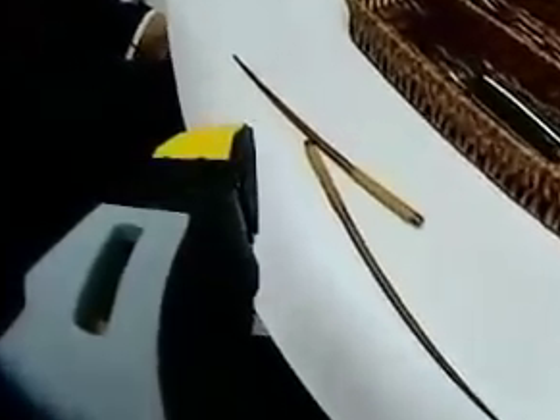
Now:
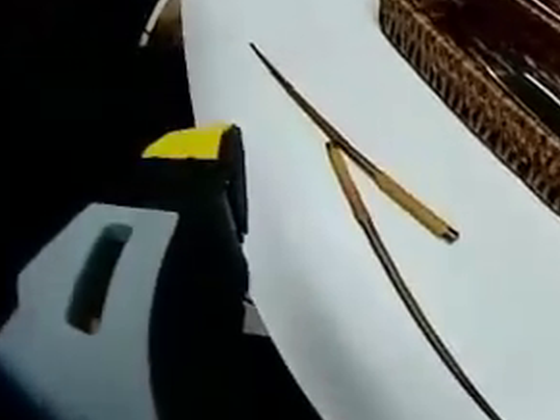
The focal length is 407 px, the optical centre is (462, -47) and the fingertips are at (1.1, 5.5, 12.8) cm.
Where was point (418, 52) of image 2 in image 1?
[385, 58]
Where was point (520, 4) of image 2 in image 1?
[477, 13]
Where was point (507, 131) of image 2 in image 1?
[464, 126]
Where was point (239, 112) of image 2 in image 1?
[226, 116]
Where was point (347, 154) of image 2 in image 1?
[322, 151]
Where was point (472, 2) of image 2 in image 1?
[434, 12]
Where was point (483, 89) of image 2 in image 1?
[442, 88]
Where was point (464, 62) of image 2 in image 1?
[425, 65]
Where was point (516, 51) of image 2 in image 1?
[476, 55]
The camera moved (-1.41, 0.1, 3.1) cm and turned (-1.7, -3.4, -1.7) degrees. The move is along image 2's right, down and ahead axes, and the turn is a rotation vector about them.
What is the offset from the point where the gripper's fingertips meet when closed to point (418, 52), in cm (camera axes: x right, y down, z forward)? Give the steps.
Match in image 1: (385, 58)
Lens distortion: too large to triangulate
Estimated depth ≈ 30.2 cm
Right of the camera ≈ -3.3 cm
Down from the camera ≈ 7.6 cm
From the fingertips = (right, down, depth) - fingertips = (-3.3, 7.6, 30.2) - (1.1, 5.5, 12.8) = (-4.4, 2.1, 17.4) cm
Would the fingertips close on that exact spot? no
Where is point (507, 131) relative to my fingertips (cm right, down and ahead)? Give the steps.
Match in image 1: (464, 126)
Lens distortion: too large to triangulate
Estimated depth ≈ 23.4 cm
Right of the camera ≈ 2.8 cm
Down from the camera ≈ 11.1 cm
From the fingertips = (right, down, depth) - fingertips = (2.8, 11.1, 23.4) - (1.1, 5.5, 12.8) = (1.7, 5.6, 10.6) cm
Would the fingertips close on that exact spot? no
